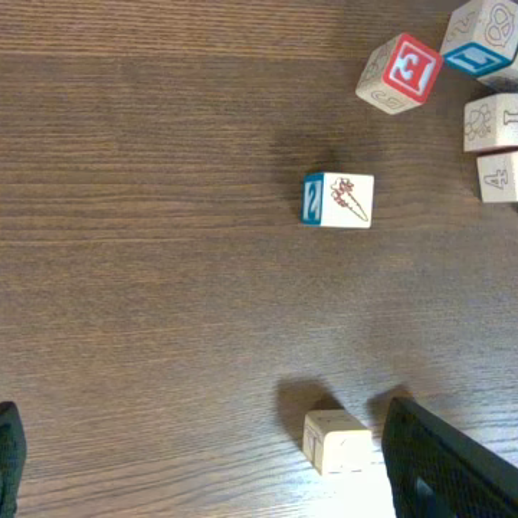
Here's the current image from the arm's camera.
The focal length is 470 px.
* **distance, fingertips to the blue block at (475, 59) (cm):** 29.3
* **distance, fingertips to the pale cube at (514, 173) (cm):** 27.7
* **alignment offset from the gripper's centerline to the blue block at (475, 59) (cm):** right 16.3 / up 5.8
